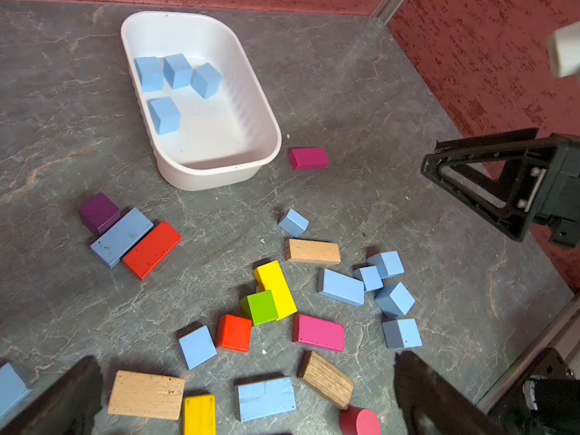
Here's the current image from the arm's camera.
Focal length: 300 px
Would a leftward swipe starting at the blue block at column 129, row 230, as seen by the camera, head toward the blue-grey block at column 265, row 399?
no

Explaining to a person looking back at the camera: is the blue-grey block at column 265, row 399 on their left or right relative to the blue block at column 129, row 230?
left

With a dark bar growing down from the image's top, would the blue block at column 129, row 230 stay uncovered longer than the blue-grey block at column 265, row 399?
no

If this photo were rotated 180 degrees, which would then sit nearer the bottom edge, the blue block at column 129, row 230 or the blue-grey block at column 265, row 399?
the blue block

